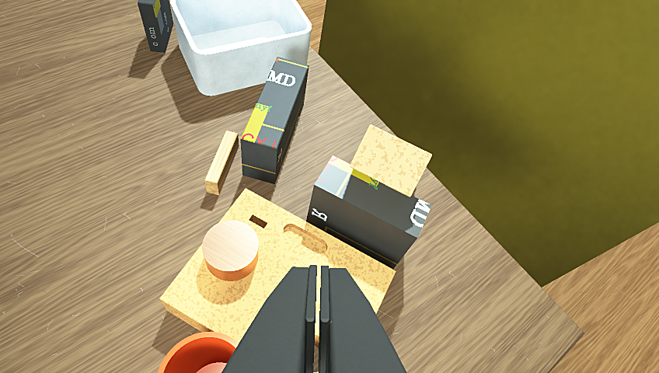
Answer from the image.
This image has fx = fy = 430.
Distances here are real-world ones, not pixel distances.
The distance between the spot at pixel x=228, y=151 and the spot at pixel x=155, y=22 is 17 cm.
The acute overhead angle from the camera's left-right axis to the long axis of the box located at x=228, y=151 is 78°.
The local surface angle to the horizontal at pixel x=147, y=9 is 90°.
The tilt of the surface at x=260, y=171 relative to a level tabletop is 90°.
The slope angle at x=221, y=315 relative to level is 0°.
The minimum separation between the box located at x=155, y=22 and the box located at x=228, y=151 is 14 cm.
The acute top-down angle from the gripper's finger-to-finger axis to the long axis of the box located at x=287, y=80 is 78°.
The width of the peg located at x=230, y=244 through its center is 4 cm.
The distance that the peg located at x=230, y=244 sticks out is 2 cm.
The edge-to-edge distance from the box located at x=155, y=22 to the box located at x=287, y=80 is 13 cm.
